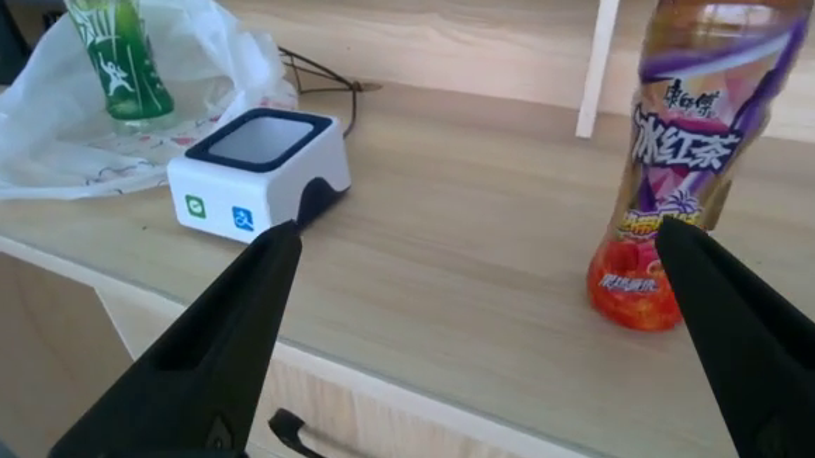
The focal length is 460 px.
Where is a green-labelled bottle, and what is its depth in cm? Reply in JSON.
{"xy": [118, 56], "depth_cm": 51.6}
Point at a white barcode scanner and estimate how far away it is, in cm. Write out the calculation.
Pixel: (260, 177)
Edge pixels: (171, 198), (344, 149)
Size in pixels = sqrt((344 - 171)^2 + (198 - 149)^2) = 180 px
Physical size: about 14.2 cm
Depth = focal length * physical size / size in pixels = 460 * 14.2 / 180 = 36.3 cm
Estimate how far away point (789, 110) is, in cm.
51.5
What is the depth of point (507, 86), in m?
0.65
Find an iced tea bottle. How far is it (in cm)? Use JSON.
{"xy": [696, 155], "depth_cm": 21.7}
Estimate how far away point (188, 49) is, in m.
0.58
